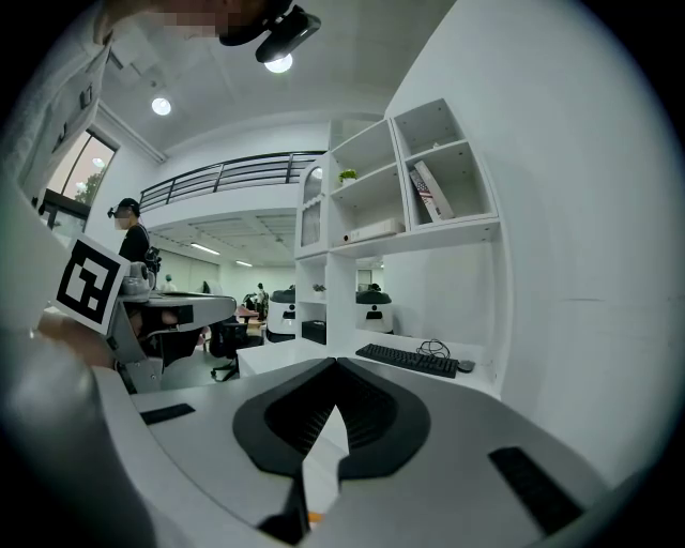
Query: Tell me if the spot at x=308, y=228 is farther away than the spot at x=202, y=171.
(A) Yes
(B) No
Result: B
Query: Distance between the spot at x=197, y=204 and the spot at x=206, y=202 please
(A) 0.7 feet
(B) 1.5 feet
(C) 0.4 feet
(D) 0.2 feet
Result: A
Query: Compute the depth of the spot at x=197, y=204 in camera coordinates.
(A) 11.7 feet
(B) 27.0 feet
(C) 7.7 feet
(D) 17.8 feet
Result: C
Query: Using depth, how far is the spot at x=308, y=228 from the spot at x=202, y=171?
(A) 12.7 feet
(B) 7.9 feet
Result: A
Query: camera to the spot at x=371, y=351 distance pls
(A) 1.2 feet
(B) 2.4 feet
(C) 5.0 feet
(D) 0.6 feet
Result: B
